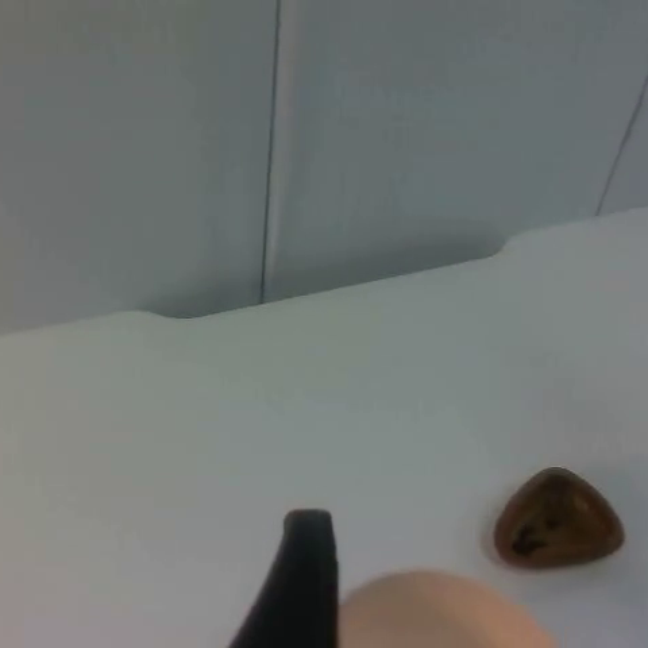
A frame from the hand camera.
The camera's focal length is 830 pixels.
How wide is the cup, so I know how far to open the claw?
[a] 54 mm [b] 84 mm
b
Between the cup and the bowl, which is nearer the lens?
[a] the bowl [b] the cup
a
